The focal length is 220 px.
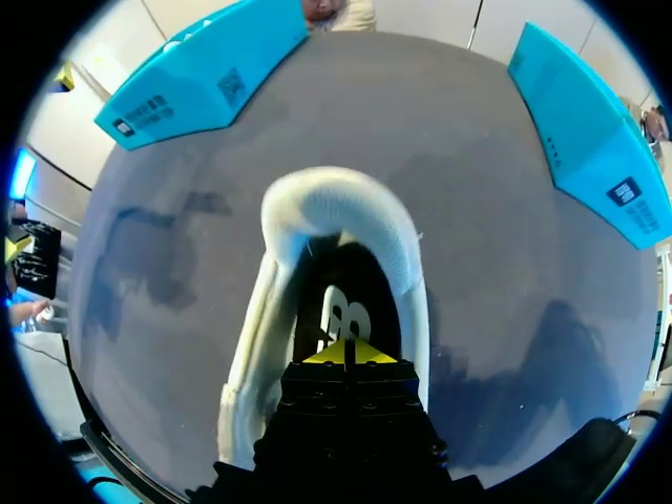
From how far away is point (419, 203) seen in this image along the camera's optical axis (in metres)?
0.174

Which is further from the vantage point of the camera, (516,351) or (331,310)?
(516,351)

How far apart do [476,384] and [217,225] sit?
27.1 centimetres

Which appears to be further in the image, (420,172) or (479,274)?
(420,172)

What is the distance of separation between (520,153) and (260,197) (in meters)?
0.288

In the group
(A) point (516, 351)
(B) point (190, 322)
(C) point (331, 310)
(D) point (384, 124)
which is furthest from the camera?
(D) point (384, 124)

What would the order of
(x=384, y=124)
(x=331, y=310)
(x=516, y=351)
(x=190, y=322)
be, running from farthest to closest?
(x=384, y=124) > (x=190, y=322) > (x=516, y=351) > (x=331, y=310)

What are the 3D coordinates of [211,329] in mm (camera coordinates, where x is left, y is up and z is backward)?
(125, -63, -162)

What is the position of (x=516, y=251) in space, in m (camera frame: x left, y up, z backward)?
(-0.149, 0.006, -0.159)

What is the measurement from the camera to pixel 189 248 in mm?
180

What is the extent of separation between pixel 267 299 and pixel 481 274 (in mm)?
158

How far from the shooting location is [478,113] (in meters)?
0.195

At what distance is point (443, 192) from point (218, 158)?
0.790 ft

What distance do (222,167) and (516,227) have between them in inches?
12.06

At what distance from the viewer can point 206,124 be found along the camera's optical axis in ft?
0.672

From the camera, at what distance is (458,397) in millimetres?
138

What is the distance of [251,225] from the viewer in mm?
180

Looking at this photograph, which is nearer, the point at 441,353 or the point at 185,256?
the point at 441,353

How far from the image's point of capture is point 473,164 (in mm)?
180

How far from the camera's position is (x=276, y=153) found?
0.639 feet

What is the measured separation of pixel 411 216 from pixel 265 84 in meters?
0.285

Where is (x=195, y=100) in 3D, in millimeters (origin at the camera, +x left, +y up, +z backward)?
(182, 185, -159)

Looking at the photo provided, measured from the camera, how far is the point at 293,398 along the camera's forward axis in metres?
0.066
